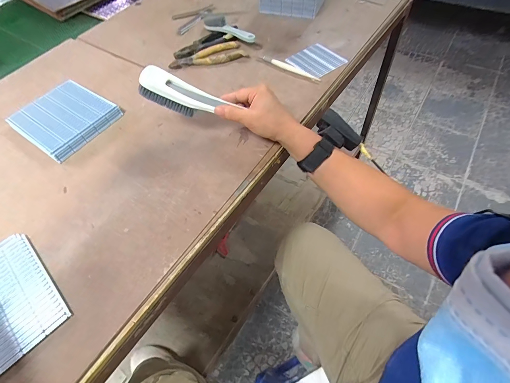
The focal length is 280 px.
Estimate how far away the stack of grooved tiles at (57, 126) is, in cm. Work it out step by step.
Edges: (6, 121), (123, 112)
True span parallel to the image plane ~ 21.7 cm
Apparent span = sqrt((123 - 6)**2 + (121 - 112)**2) = 117 px
Distance = focal length * true span / apparent span = 280 * 21.7 / 117 = 51.9 cm
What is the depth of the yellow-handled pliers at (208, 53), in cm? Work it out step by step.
Edges: (168, 66), (239, 45)
True span parallel to the image plane ~ 15.8 cm
Apparent span = sqrt((239 - 168)**2 + (66 - 45)**2) = 74 px
Distance = focal length * true span / apparent span = 280 * 15.8 / 74 = 59.8 cm
